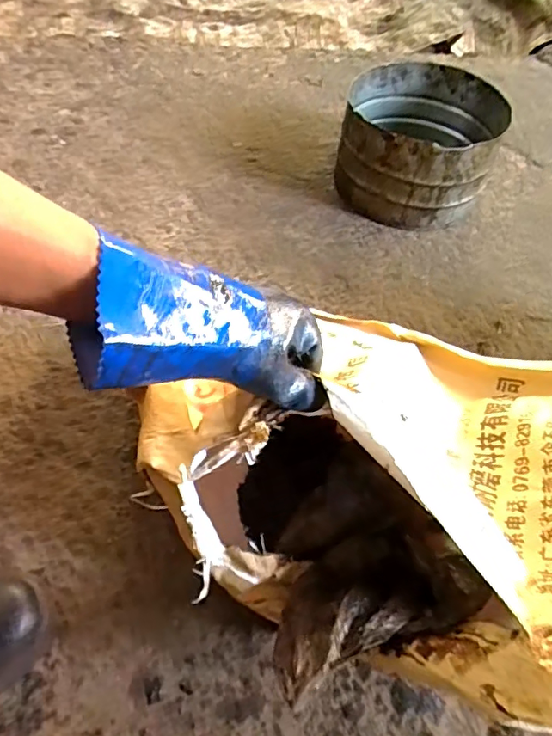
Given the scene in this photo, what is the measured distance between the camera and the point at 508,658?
1.198 feet

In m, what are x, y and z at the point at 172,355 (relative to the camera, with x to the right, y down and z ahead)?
(-0.063, -0.008, 0.323)

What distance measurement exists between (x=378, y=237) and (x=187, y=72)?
0.612m

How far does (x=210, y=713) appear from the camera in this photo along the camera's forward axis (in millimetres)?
472

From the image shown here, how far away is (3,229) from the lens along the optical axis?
0.941ft

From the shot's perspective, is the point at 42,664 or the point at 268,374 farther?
the point at 42,664

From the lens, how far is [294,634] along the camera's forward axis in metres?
0.396

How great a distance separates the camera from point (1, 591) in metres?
0.476

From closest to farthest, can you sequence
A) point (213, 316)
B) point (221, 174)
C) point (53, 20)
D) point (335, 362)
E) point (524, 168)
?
point (213, 316) → point (335, 362) → point (221, 174) → point (524, 168) → point (53, 20)

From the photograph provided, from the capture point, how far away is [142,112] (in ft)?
3.439

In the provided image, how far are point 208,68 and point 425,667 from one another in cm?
119.7

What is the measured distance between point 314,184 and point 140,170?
0.998 ft

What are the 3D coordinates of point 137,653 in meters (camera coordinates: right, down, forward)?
(-0.130, 0.267, 0.495)

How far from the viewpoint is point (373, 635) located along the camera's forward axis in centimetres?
39.1

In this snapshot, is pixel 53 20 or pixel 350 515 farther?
pixel 53 20

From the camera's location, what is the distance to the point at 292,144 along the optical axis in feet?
3.302

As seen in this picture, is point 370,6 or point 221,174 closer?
point 221,174

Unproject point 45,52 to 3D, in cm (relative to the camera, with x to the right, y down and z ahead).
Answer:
(-49.0, -66.9, 112.6)

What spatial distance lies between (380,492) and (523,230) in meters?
0.640

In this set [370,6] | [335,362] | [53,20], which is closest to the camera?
[335,362]

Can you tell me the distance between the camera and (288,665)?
1.239 feet

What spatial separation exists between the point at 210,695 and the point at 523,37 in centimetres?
195.1

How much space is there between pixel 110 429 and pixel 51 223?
1.172 feet
